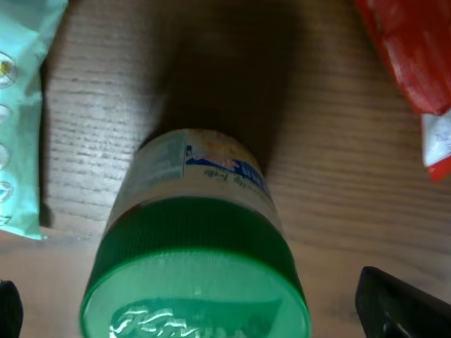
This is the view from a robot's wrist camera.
To face the thin red packet at (421, 28) head-on, the hand should translate 8 centimetres to the right and 7 centimetres up.
The forward distance from the fingertips along the gripper's axis to the thin red packet at (421, 28) is 6 centimetres.
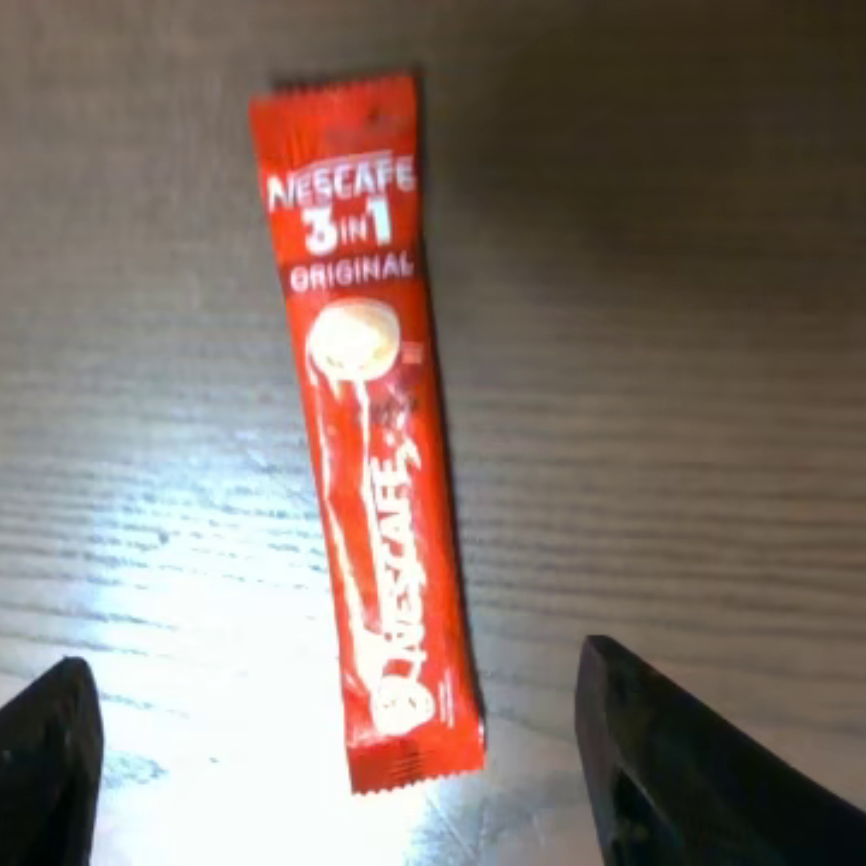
To face the slim red-orange packet at (337, 155) head-on, the hand should translate 0 centimetres to the right and 6 centimetres up.
The forward distance from the fingertips along the gripper's axis to the slim red-orange packet at (337, 155) is 9 centimetres.
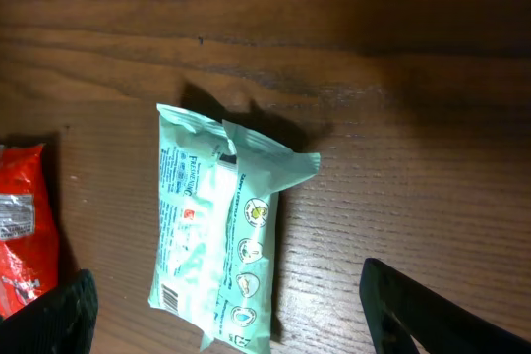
The forward distance from the fingertips along the gripper's axis to the packet at (228, 168) is 6 centimetres.
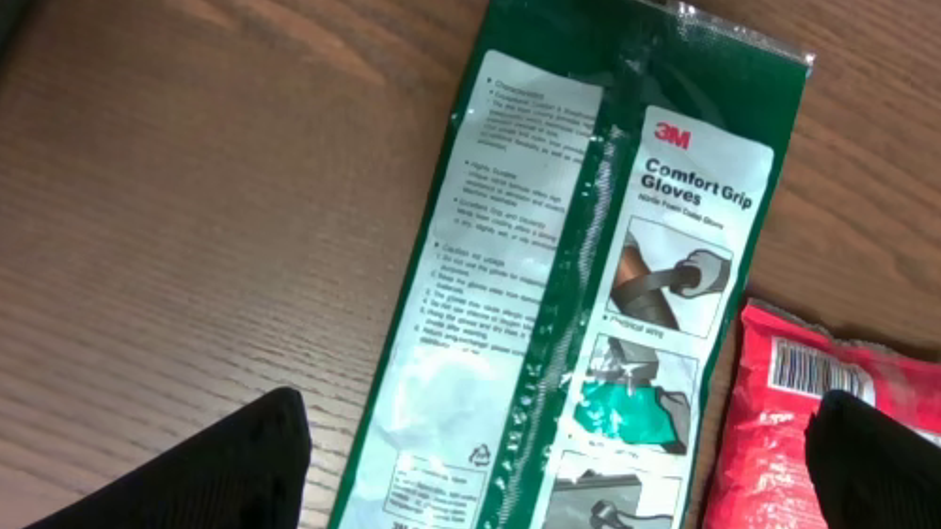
The forward distance from the fingertips along the gripper's axis to the green package at (622, 115) is 17 centimetres.
